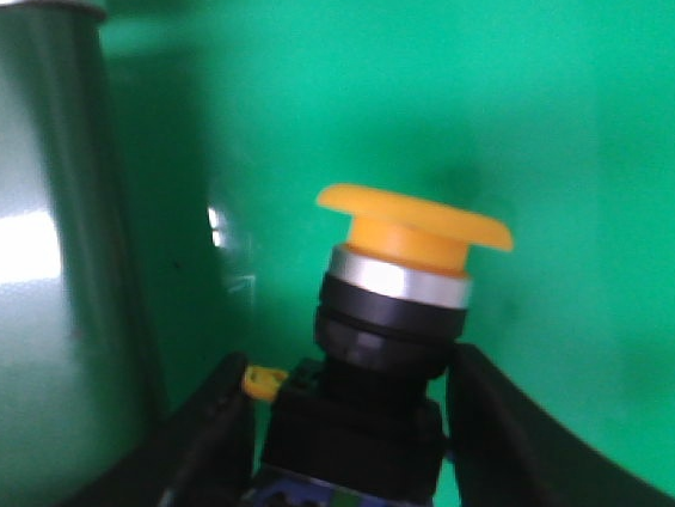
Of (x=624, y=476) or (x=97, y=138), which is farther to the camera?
(x=97, y=138)

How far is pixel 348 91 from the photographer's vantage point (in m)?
0.153

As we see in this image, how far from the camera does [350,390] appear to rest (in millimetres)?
102

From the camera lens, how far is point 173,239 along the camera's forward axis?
0.152 metres

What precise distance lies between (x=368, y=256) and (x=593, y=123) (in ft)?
0.293

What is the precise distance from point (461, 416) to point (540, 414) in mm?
13

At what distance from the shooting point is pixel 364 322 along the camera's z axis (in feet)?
0.332

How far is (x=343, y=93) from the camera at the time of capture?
15.3 centimetres

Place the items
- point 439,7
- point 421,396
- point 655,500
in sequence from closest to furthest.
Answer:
point 655,500, point 421,396, point 439,7

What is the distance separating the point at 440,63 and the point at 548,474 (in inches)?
4.38

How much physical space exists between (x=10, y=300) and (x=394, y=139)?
3.76 inches

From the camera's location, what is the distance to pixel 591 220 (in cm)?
15.9

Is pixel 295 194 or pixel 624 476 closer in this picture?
pixel 624 476

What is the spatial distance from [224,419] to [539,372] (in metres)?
0.102

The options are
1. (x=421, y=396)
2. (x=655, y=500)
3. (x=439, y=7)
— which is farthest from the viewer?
(x=439, y=7)

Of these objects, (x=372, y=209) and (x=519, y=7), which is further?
(x=519, y=7)

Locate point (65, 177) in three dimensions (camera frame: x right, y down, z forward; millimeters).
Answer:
(-49, -14, 107)

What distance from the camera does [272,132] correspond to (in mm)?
152

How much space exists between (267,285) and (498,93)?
80 millimetres

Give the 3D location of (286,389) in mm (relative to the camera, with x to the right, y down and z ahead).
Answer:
(-8, 22, 97)

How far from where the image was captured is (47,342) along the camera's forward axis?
0.108 m

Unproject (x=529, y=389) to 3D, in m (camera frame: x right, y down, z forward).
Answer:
(0.053, 0.037, 0.162)

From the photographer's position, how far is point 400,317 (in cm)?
10.1
